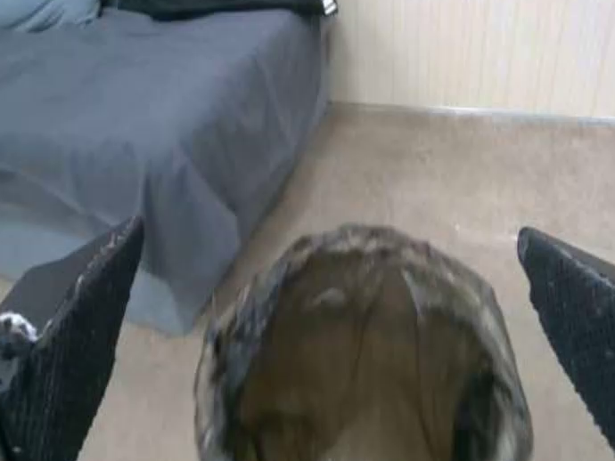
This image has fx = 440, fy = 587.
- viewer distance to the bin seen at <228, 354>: 36.9cm
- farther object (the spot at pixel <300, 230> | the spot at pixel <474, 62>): the spot at pixel <474, 62>
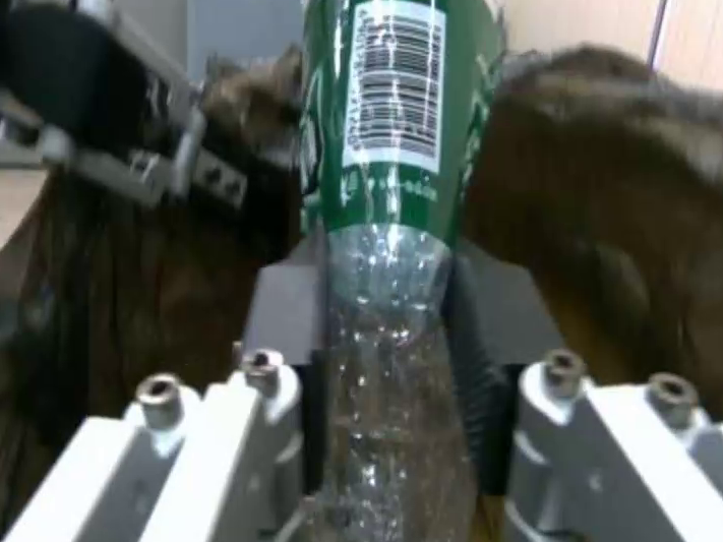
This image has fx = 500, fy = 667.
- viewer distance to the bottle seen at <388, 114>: 12.1cm
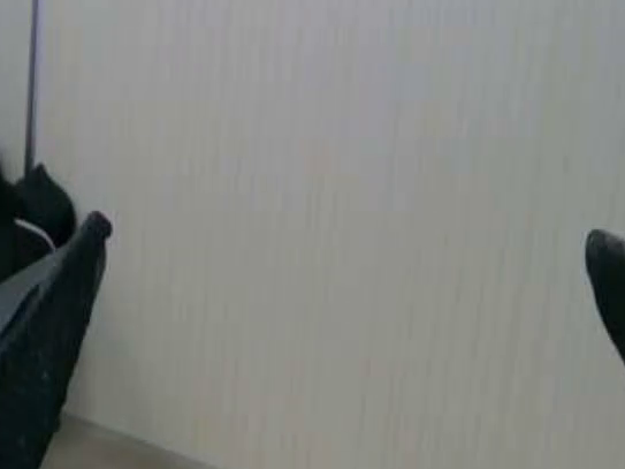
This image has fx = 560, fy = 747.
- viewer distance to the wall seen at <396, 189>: 99.1cm
